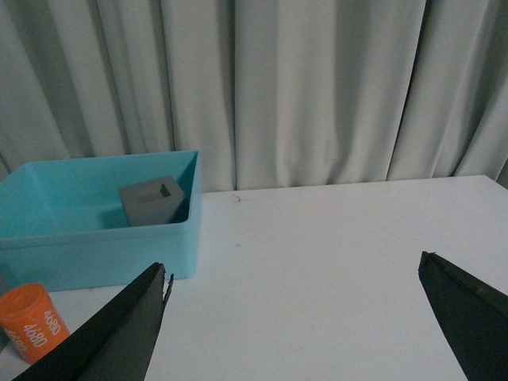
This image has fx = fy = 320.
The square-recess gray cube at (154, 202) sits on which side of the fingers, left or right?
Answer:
left
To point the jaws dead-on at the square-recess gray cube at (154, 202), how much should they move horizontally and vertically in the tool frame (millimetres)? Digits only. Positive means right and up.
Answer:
-158, -175
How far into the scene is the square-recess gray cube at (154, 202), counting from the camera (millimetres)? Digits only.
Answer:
470
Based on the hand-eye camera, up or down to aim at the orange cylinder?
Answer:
down
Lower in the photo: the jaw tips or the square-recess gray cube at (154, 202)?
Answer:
the jaw tips
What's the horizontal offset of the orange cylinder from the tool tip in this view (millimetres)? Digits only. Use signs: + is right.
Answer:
-232
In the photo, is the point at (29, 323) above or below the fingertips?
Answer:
below
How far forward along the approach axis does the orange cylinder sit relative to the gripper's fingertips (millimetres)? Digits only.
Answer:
131
